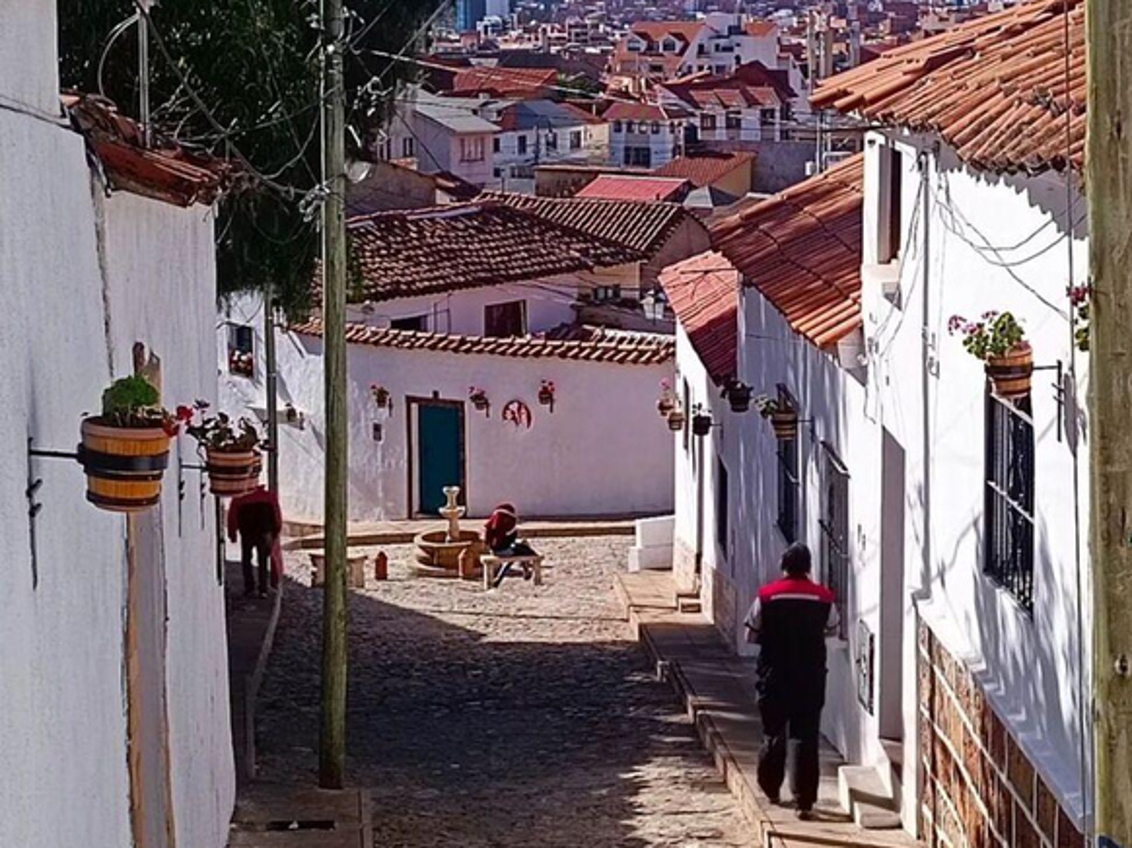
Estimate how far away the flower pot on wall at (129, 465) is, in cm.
630.5
